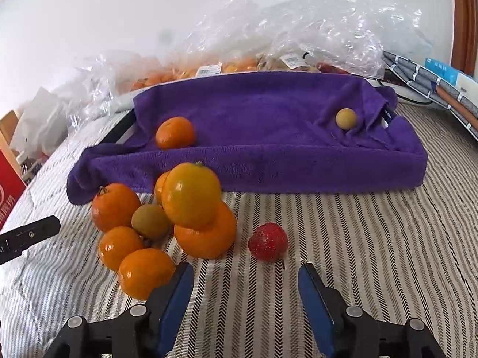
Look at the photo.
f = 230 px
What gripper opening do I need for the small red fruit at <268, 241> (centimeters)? Roughly 2.4 cm
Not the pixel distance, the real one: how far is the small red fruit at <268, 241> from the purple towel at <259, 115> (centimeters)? Roughly 18.4 cm
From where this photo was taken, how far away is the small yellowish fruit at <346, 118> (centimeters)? Roughly 20.6 cm
